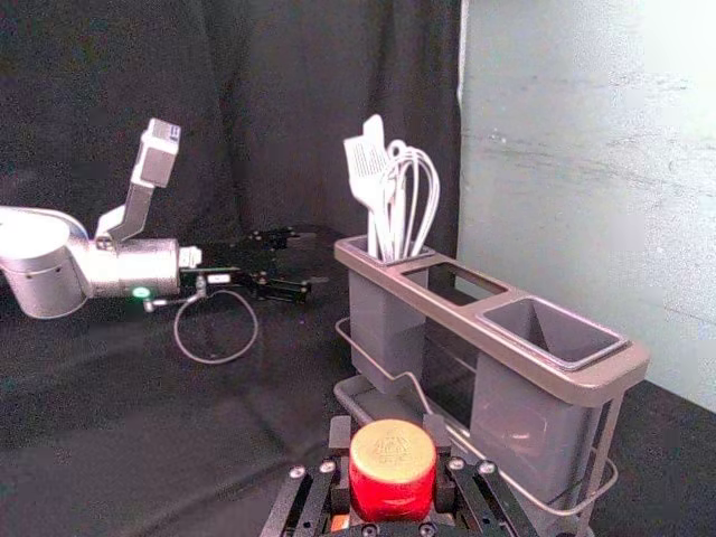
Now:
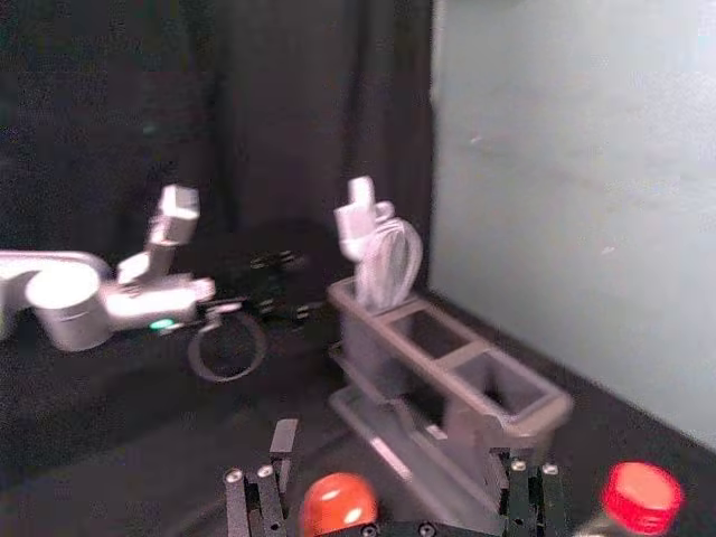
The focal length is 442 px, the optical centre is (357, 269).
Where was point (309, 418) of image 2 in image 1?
[306, 413]
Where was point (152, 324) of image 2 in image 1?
[131, 293]
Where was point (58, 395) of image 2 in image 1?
[24, 379]
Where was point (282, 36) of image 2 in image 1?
[301, 33]
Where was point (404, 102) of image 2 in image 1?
[426, 105]
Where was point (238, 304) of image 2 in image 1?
[231, 276]
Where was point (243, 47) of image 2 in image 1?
[260, 42]
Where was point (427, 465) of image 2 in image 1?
hidden
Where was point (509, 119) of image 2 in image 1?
[539, 115]
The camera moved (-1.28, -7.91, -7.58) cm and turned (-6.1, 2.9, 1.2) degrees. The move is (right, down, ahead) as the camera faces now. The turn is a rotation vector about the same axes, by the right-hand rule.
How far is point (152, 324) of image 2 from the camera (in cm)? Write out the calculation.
Match in image 1: (131, 293)
Lens distortion: small
Corrected for the turn = (131, 293) rotated by (6.1, -2.9, -1.2) degrees = (102, 251)
Parallax in y = 251 - 324 = -73 px
Pixels from centre = 251 - 269 = -18 px
Depth = (focal length × move down - pixels from centre × move ahead) / parallax = (442 × (-7.91) - (-18) × (-7.58)) / (-73) = (-3496.22 - 136.44) / (-73) = -3632.66 / (-73) = 49.8 cm
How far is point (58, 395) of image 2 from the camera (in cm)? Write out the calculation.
Match in image 1: (24, 379)
Lens distortion: small
Corrected for the turn = (24, 379) rotated by (6.1, -2.9, -1.2) degrees = (-3, 341)
Parallax in x = -3 - 58 = -61 px
Pixels from centre = -3 - 357 = -360 px
Depth = (focal length × move right - pixels from centre × move ahead) / parallax = (442 × (-1.28) - (-360) × (-7.58)) / (-61) = (-565.76 - 2728.8) / (-61) = -3294.56 / (-61) = 54.0 cm
